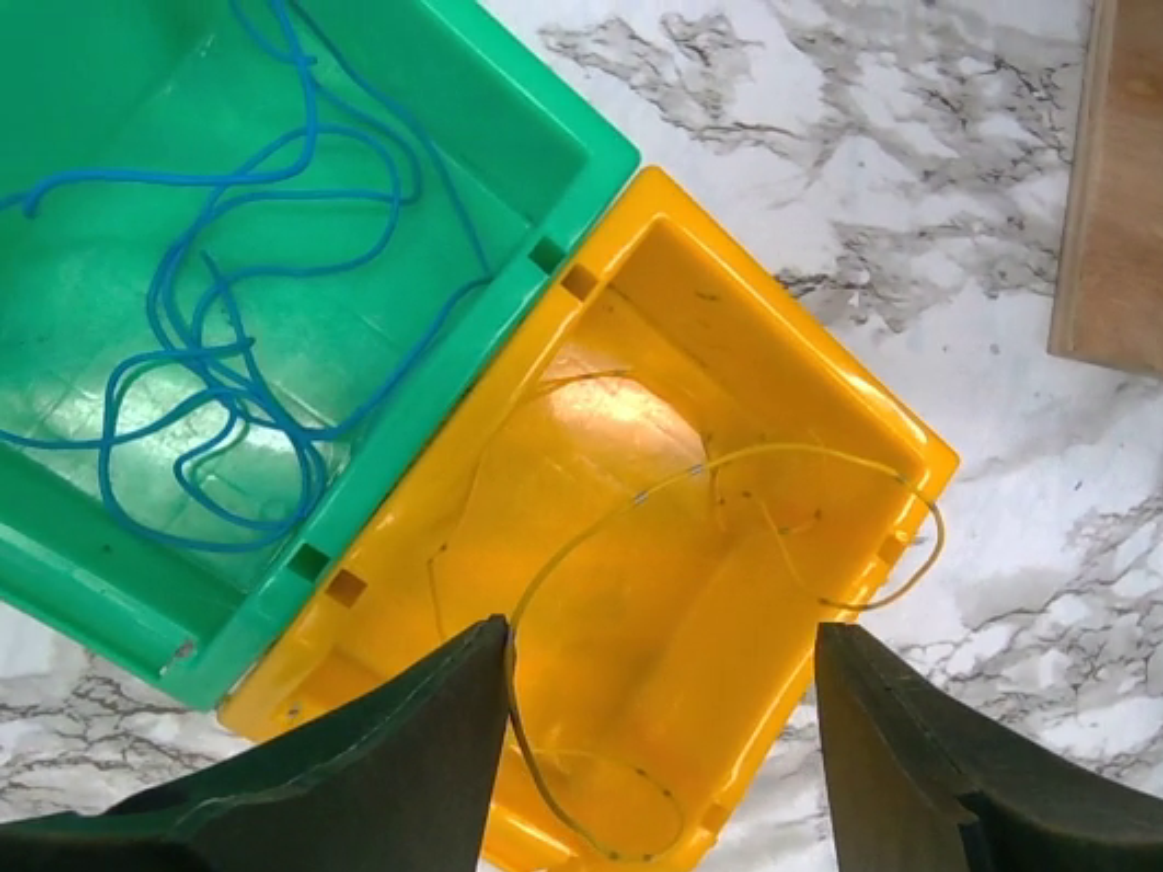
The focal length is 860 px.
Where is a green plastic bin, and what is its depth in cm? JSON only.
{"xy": [110, 82], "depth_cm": 22.2}
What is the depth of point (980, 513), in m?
0.346
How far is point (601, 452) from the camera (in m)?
0.286
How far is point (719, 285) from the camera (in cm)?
22.0
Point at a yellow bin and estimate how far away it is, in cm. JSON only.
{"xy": [664, 360], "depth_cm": 28.9}
